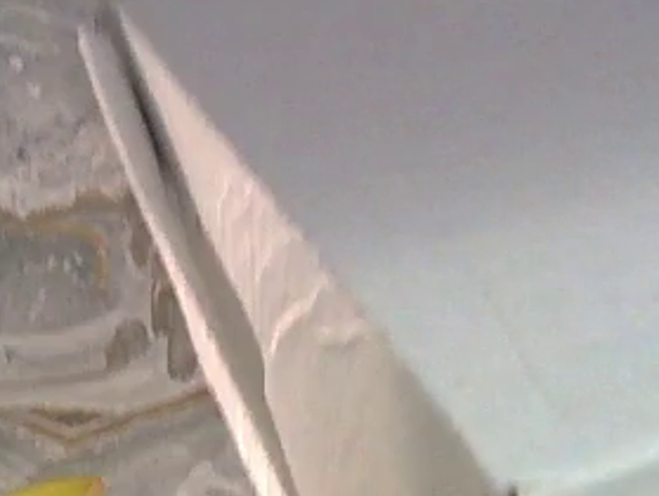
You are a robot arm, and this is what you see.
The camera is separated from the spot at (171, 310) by 7.1 in.
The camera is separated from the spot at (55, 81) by 7.1 in.
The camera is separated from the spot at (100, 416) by 6.9 in.
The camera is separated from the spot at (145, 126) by 7.1 in.
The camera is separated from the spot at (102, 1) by 7.3 in.
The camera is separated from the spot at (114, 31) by 7.3 in.
